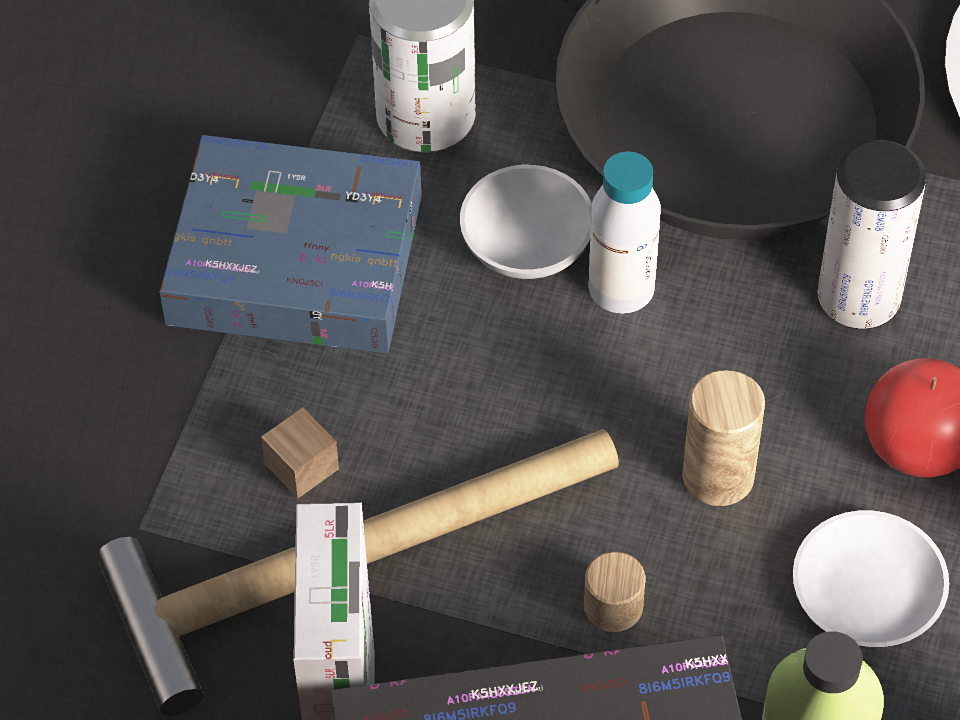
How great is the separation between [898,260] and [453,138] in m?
0.32

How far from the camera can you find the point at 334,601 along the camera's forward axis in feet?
4.80

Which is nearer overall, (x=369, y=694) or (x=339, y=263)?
(x=369, y=694)

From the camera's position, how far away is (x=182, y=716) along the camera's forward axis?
5.322 ft

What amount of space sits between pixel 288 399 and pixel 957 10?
0.53 metres

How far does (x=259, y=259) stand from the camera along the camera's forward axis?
175.2cm

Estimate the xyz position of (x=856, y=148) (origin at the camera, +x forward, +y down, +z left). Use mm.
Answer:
(1676, -127, -226)

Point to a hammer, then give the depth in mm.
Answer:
(275, 572), 1644 mm

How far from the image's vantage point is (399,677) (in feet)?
5.36

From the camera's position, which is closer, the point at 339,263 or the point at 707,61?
the point at 339,263

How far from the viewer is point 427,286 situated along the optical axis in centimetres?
178.7

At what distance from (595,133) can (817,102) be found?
151 millimetres

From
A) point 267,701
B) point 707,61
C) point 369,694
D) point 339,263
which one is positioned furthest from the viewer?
point 707,61

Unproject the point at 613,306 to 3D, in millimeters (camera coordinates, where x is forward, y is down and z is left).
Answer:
(1769, -34, -85)

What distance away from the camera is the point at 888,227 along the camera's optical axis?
1.67 metres

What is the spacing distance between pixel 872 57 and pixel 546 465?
391 mm

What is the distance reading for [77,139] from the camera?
73.06 inches

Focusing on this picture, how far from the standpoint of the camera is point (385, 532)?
1.66 metres
